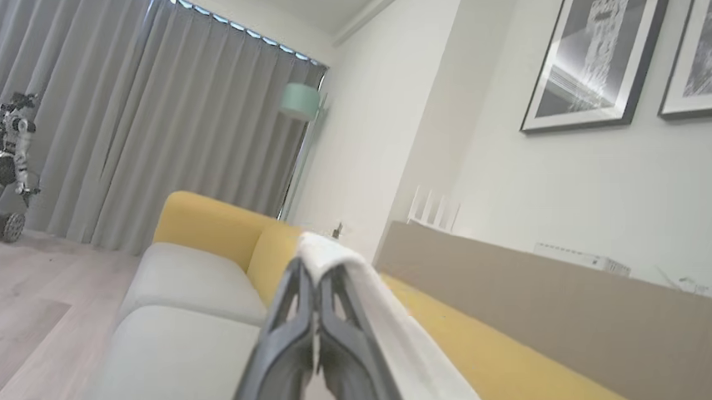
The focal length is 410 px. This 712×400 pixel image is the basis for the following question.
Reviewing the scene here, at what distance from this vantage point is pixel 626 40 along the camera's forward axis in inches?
53.97

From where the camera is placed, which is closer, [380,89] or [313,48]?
[380,89]

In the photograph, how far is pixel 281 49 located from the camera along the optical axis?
3.579 m

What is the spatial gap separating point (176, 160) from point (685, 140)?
3148 mm

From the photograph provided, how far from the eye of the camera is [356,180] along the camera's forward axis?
2.284 meters

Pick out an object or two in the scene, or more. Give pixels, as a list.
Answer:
- white hem (411,366)

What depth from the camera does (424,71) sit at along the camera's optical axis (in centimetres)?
200.8

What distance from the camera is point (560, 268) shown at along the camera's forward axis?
1021mm

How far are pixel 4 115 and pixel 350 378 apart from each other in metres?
3.382

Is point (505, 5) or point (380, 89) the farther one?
point (380, 89)

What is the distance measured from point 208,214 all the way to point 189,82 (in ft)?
4.408

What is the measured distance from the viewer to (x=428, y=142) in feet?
6.172

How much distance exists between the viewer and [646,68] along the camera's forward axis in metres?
1.303

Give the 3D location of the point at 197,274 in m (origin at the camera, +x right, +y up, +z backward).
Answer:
(-0.743, -0.351, -1.830)

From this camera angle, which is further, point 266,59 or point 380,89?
point 266,59

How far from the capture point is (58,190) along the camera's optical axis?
2894 millimetres

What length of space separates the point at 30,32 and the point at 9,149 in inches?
38.42

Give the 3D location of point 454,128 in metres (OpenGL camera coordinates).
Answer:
(0.439, 0.322, -1.932)
